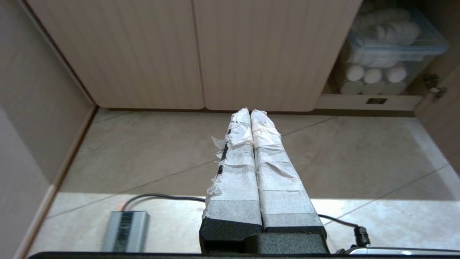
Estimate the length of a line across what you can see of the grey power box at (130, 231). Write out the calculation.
Actual size ≈ 10.7 cm
Opposite edges: (107, 230), (147, 232)
Size in the image = √((147 - 107)² + (232 - 230)²) = 40 px
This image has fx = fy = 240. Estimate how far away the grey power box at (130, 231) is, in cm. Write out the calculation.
Distance = focal length · actual size / size in the image = 240 · 10.7 / 40 = 64.2 cm
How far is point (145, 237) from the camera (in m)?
0.674
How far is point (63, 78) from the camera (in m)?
0.790
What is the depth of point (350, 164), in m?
0.837
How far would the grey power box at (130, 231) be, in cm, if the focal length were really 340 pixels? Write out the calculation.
Distance = focal length · actual size / size in the image = 340 · 10.7 / 40 = 90.9 cm
